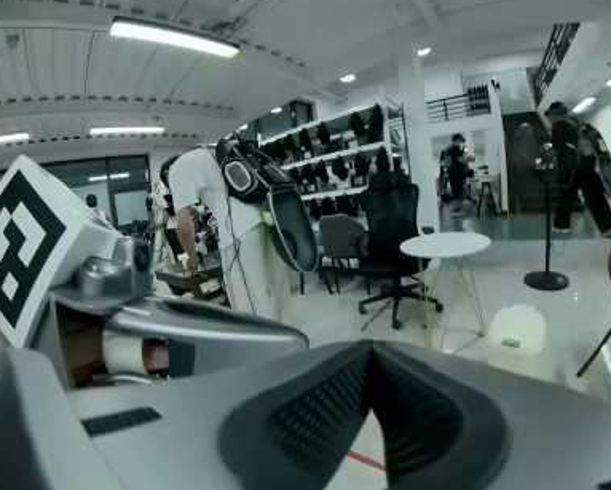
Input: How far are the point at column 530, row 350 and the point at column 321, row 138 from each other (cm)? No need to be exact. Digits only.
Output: 250
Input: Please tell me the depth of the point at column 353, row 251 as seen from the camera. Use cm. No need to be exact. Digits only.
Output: 204
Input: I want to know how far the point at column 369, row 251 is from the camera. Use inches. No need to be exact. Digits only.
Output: 78
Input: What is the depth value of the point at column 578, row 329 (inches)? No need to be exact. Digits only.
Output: 33
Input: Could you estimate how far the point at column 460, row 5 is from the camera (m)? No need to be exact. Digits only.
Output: 1.38
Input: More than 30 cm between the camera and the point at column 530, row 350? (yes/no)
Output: Yes.
